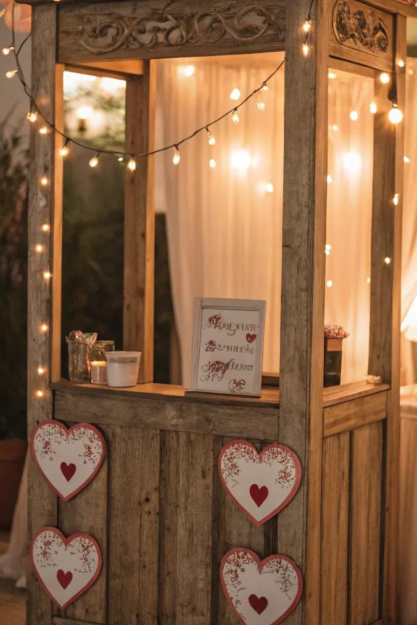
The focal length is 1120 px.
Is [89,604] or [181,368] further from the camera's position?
[181,368]

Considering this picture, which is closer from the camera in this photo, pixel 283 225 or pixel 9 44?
pixel 283 225

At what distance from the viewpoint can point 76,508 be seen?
13.5 feet

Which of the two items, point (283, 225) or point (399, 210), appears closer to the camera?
point (283, 225)

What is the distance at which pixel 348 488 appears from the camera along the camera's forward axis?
402cm

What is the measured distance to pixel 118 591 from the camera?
13.3ft

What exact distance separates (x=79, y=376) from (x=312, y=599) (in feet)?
3.90

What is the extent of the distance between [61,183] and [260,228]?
4.99 ft

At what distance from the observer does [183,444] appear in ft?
12.8

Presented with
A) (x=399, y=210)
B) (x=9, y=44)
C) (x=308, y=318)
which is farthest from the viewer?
(x=9, y=44)

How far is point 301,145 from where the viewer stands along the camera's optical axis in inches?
144

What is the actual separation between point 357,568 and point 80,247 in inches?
134

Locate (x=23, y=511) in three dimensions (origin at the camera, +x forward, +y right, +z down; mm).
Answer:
(5190, -854, 919)

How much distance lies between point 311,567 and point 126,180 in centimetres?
181

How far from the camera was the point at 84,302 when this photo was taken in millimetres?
6857

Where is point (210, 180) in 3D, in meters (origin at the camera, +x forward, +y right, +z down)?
(5.52, 0.01, -0.66)

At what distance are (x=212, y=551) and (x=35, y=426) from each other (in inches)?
32.8

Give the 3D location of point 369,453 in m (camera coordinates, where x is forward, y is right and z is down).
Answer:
(4.19, 0.60, 0.53)

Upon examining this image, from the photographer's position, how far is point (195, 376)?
395 centimetres

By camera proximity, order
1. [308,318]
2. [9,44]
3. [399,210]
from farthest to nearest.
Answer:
[9,44]
[399,210]
[308,318]

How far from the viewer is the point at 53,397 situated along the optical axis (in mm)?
4148

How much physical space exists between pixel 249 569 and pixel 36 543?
0.86 metres

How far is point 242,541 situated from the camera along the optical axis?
150 inches
